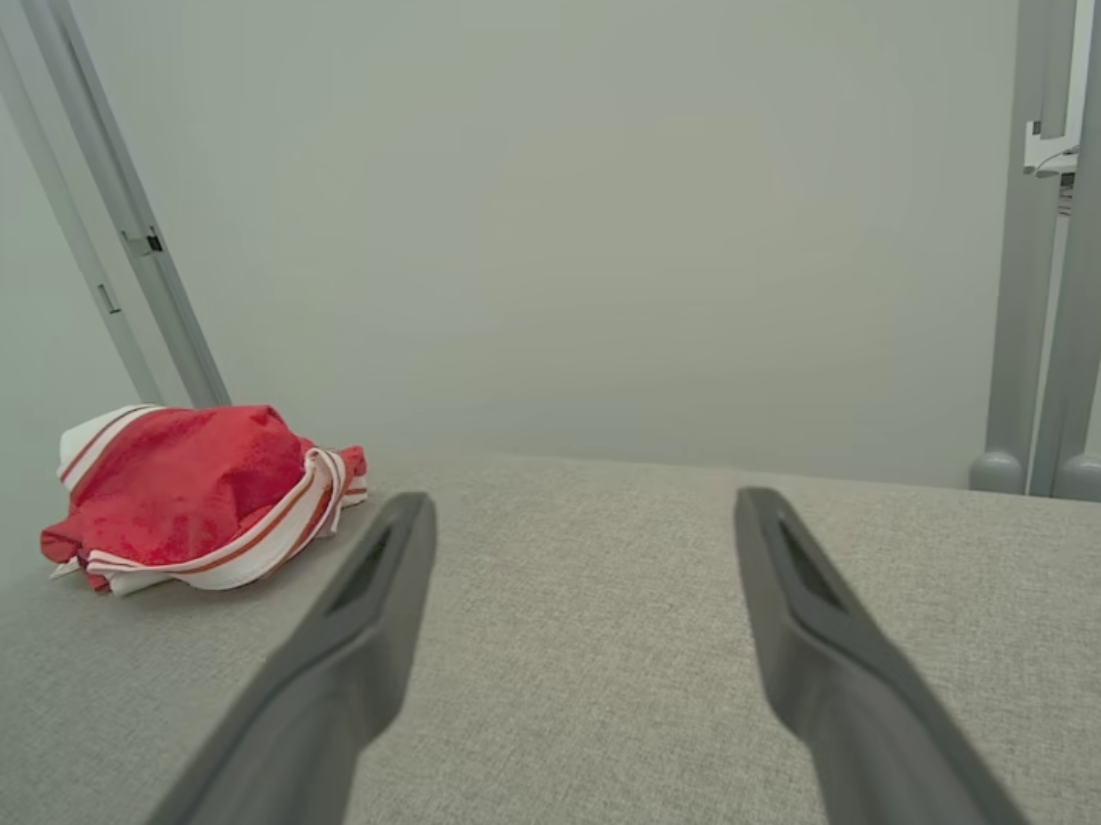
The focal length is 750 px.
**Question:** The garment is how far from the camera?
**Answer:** 0.386 meters.

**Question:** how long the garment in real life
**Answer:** 0.166 meters.

